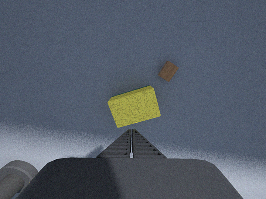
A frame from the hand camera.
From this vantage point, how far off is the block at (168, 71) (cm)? 19.5 cm.
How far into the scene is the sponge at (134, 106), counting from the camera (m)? 0.188 m.
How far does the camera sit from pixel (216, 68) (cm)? 20.5 cm.
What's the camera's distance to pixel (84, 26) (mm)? 187 mm.
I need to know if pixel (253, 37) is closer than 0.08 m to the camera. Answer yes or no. No.
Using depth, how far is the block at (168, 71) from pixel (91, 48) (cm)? 15.0 cm.
